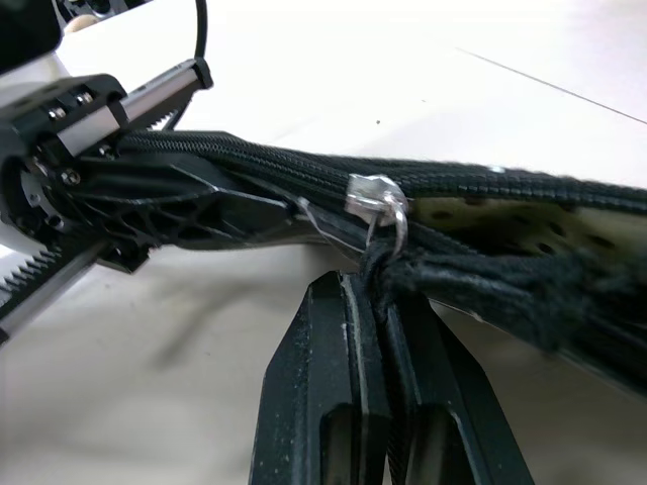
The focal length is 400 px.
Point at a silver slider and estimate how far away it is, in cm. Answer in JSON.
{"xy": [376, 198], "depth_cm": 7.4}
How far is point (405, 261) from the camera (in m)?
0.07
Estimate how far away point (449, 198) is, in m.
0.07
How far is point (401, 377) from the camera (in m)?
0.06
